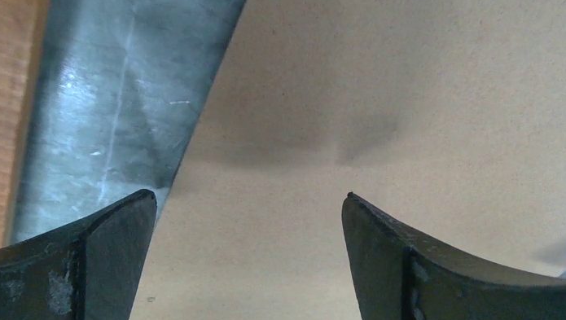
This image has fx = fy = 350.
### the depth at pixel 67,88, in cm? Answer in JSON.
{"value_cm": 12.1}

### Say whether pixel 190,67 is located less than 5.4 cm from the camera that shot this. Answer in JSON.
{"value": false}

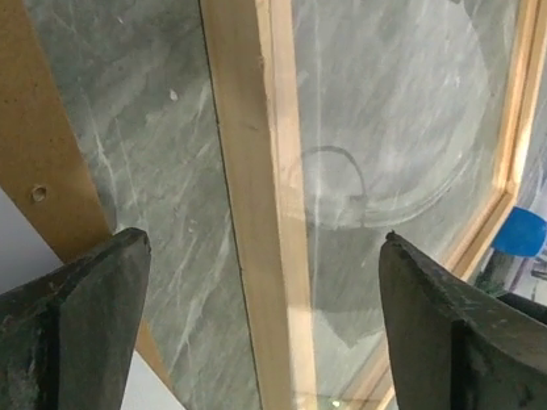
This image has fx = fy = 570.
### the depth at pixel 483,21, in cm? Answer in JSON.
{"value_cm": 34.7}

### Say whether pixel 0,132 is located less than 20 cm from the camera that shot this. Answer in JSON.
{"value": true}

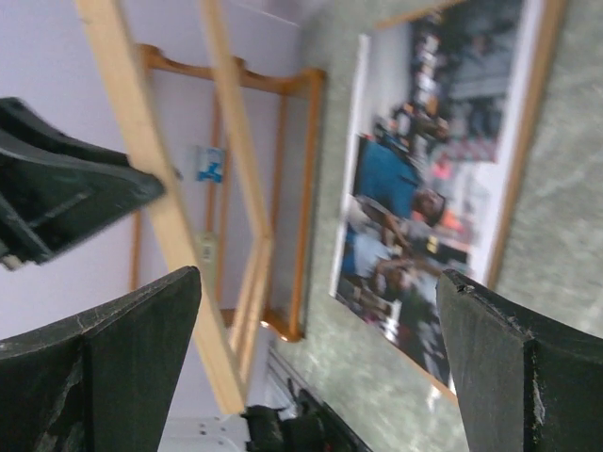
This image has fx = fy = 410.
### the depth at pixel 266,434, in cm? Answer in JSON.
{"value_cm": 59.2}

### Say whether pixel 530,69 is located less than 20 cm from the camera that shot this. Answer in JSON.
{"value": false}

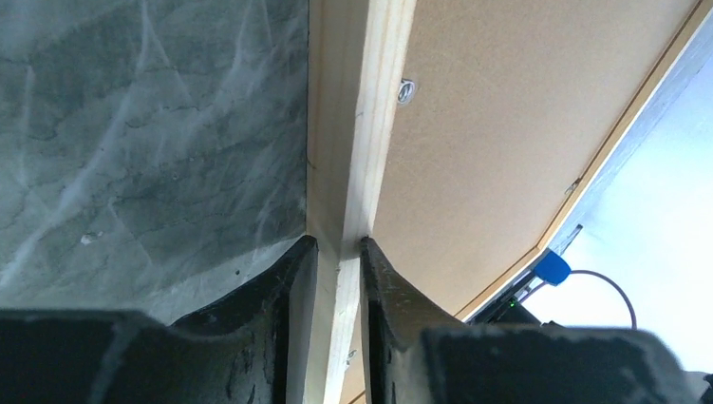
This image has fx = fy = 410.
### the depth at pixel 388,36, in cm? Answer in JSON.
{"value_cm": 8.8}

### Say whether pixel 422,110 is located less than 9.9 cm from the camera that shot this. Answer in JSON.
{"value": false}

